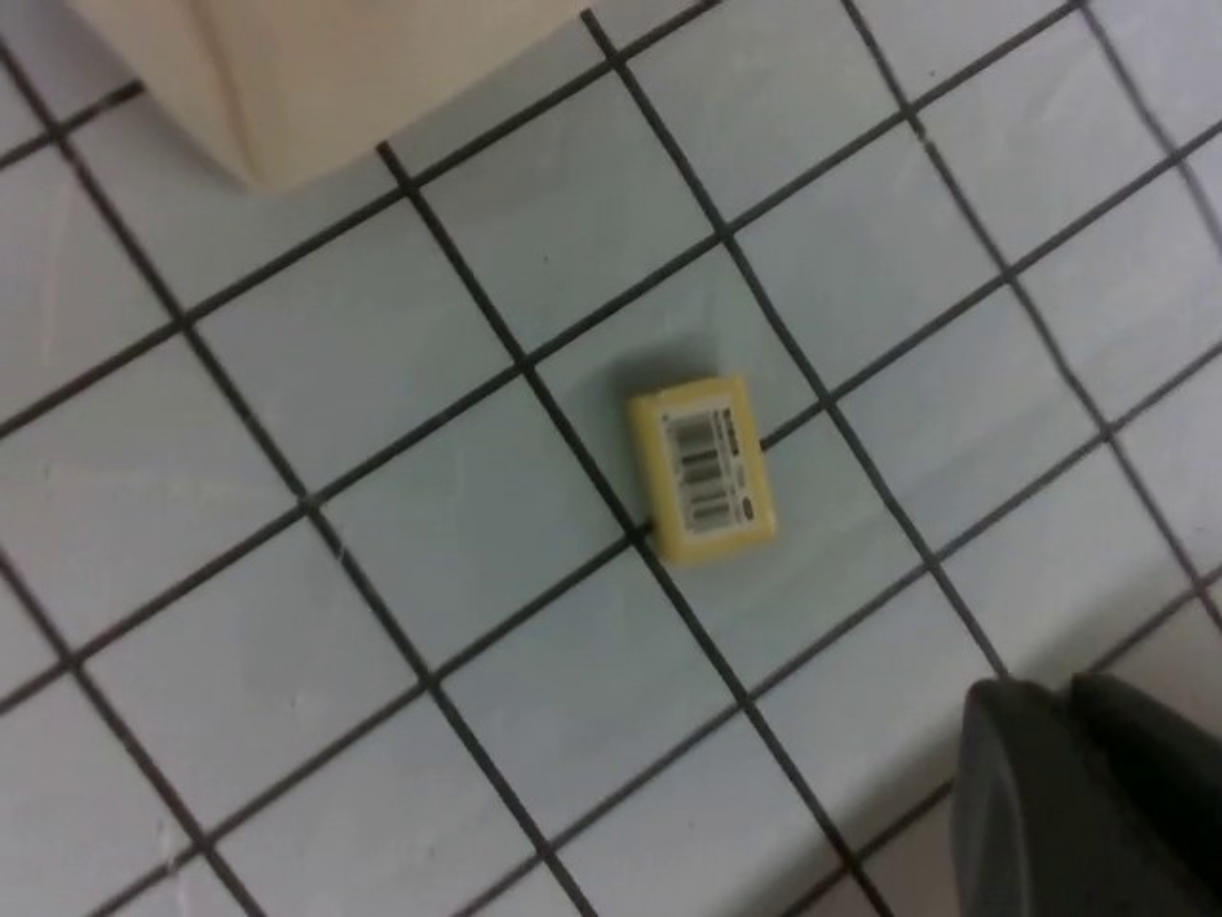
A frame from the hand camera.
How long would the pale yellow eraser at pixel (694, 430) be if I held it up to a ruler?
1: 1.4 inches 2: 0.9 inches 3: 3.2 inches 4: 2.1 inches
1
Jaw opening for the pale yellow eraser at pixel (694, 430)?
1.0 inches
Guess how far the pale yellow eraser at pixel (694, 430) is from the lens.
1: 4.7 inches 2: 6.6 inches 3: 9.4 inches 4: 3.3 inches
3
